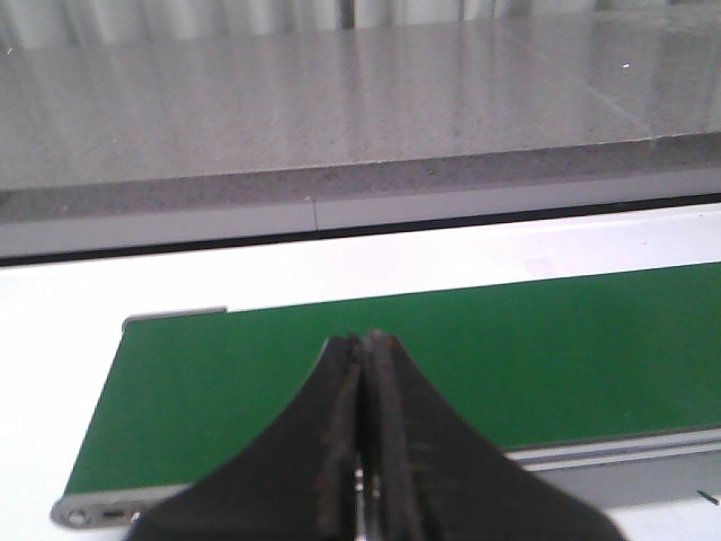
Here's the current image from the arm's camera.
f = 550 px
Question: How far from the camera would you say the surface at <370, 18> is? [meters]
Answer: The camera is 1.148 m from the surface at <370, 18>.

Question: what's the real distance the surface at <401, 517> to the surface at <250, 251>
[meters]
Answer: About 0.572 m, straight-line.

Question: Does the gap between the lens and the surface at <250, 251> exceed 0.3 m?
Answer: yes

